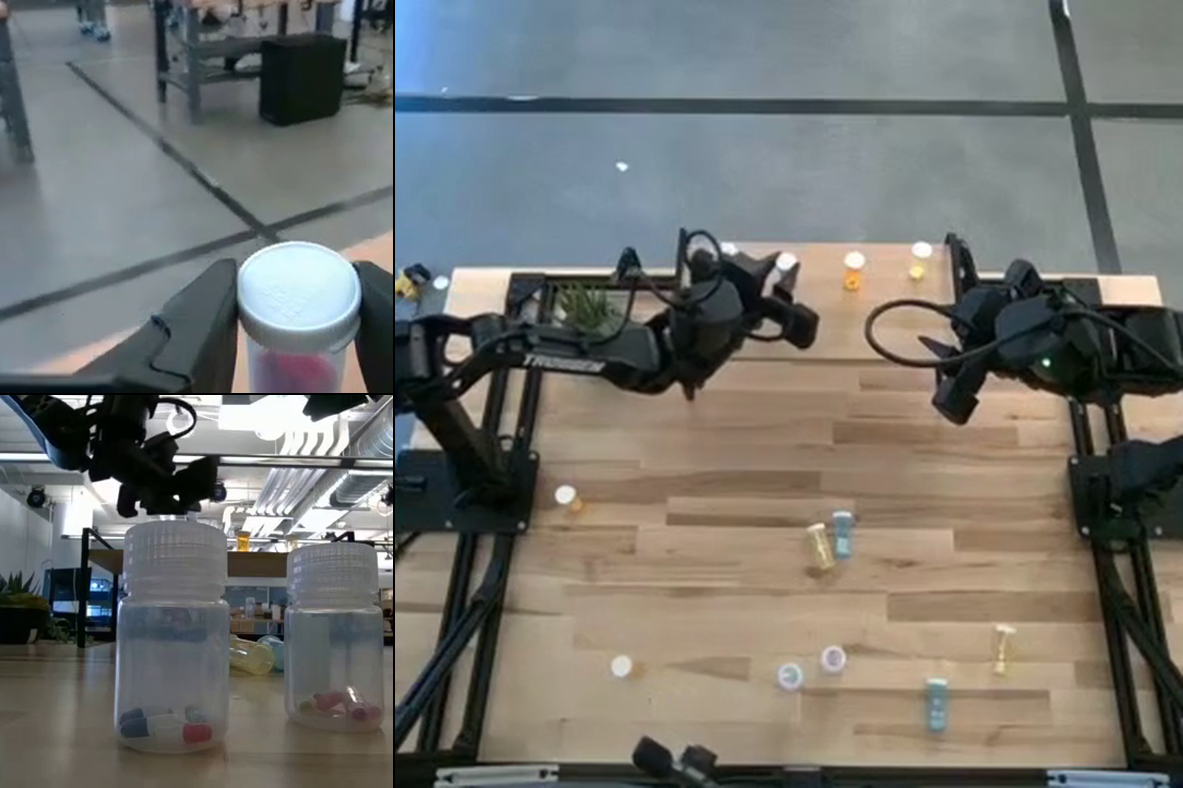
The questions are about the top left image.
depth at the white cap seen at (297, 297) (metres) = 0.09
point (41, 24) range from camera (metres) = 5.65
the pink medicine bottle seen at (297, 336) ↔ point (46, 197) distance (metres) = 2.45
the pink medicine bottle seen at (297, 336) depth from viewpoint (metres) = 0.09
